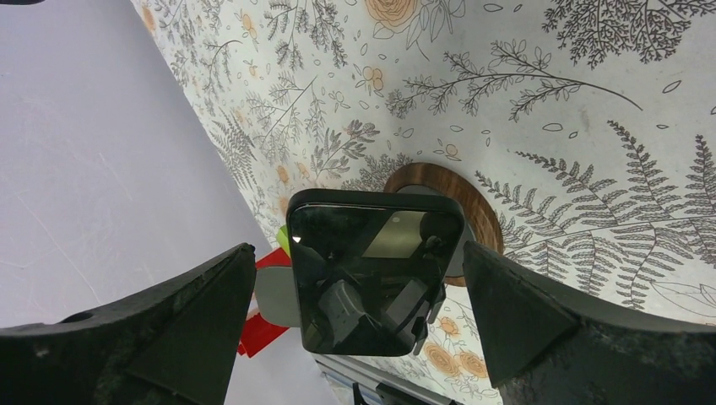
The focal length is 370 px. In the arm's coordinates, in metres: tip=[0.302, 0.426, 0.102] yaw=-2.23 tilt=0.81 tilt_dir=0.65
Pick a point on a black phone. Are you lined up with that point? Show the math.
Black phone: at (374, 240)
Where the gripper would land if it went straight down: (364, 247)
Error right in the image ~ 0.003 m
Error up in the image ~ 0.003 m
Image right, in the arm's axes = (cos(yaw), sin(yaw)) = (cos(-2.23), sin(-2.23)) = (-0.612, -0.790)
Image up, in the arm's axes = (-sin(yaw), cos(yaw)) = (0.790, -0.612)
Move = error right * image right + error up * image up = 0.003 * (-0.612, -0.790) + 0.003 * (0.790, -0.612) = (0.001, -0.004) m
Target = tip + move = (0.302, 0.426) + (0.001, -0.004) = (0.303, 0.422) m
Distance to move = sqrt(0.001**2 + (-0.004)**2) = 0.004 m
Lined up (within 0.02 m)? 0.004 < 0.02, so yes
